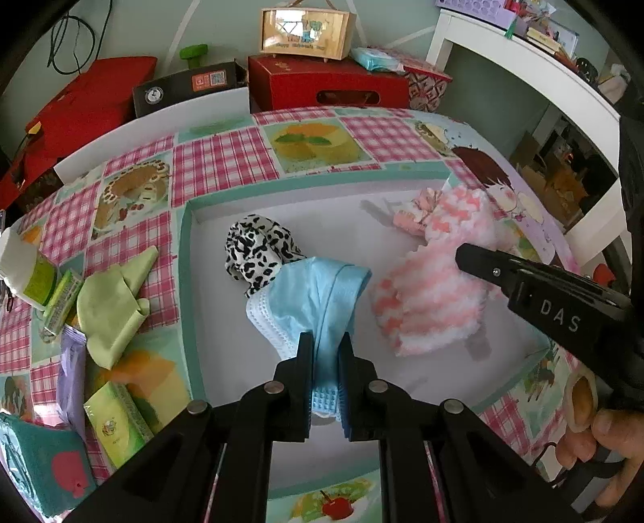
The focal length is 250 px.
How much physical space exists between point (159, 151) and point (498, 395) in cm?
46.6

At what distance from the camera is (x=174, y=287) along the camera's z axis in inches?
7.13

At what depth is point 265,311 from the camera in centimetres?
12.5

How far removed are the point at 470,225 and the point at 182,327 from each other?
19.7 centimetres

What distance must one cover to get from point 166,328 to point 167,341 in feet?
0.035

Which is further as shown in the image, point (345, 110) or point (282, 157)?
point (345, 110)

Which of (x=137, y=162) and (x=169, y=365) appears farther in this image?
(x=137, y=162)

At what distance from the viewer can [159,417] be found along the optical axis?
0.132 metres

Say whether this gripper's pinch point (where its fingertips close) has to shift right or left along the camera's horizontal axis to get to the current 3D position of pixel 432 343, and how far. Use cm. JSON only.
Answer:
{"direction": "right", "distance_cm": 7.4}

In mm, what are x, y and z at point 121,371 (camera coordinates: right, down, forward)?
(-162, 77, 140)

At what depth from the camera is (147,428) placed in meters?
0.121

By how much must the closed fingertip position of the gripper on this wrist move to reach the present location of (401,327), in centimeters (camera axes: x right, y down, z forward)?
(5.5, 0.0, 3.0)

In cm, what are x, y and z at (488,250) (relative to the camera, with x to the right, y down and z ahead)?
(9.9, -1.6, 12.1)

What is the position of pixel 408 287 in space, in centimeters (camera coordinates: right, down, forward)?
(6.0, 0.8, 16.2)

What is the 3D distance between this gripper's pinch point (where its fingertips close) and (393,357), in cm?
7.4

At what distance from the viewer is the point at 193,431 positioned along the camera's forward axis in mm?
53

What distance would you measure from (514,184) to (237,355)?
0.470 metres

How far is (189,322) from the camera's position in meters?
0.149

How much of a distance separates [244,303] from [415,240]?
0.543 ft

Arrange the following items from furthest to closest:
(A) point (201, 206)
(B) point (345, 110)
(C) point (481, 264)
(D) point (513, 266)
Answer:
(B) point (345, 110)
(A) point (201, 206)
(C) point (481, 264)
(D) point (513, 266)

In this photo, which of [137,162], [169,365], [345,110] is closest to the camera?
[169,365]

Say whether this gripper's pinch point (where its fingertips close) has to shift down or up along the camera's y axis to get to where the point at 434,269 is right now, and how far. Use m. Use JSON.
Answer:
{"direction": "up", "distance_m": 0.040}

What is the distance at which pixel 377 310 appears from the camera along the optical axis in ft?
0.579

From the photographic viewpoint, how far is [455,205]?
15.2cm

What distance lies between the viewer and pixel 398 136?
32.2 cm

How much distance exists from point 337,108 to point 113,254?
388mm

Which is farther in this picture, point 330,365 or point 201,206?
point 201,206
